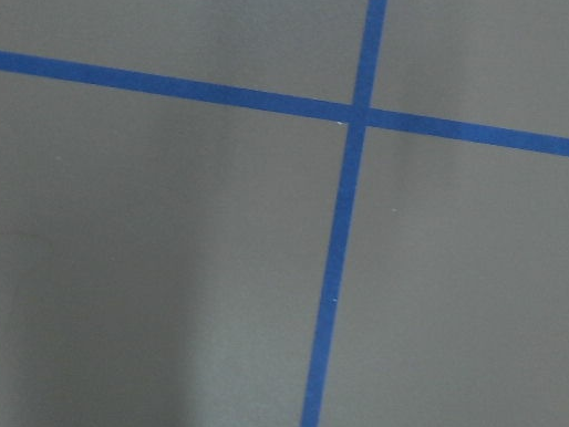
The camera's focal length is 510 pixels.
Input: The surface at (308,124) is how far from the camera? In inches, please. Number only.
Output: 10.9
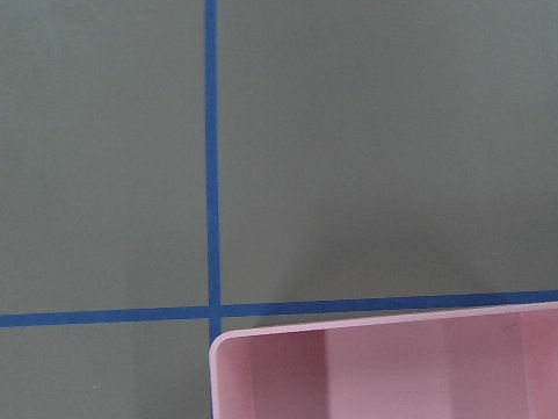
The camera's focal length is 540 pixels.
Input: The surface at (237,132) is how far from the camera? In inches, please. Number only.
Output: 18.1
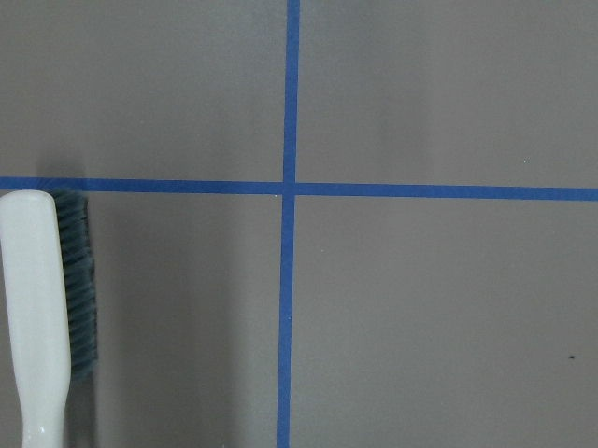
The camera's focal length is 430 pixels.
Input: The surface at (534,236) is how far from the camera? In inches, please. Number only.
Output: 13.5
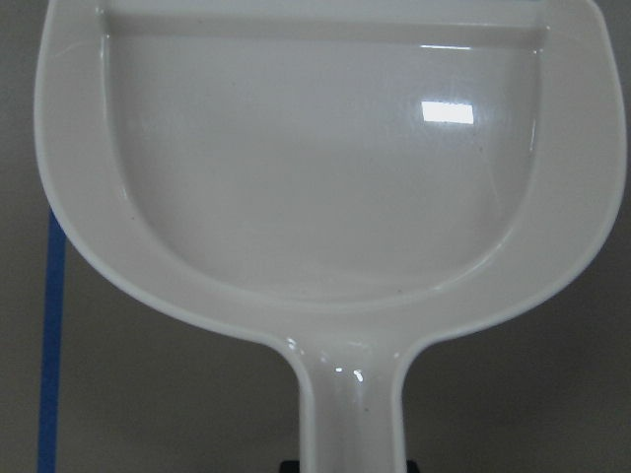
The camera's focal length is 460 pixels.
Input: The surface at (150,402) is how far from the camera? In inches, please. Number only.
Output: 10.3
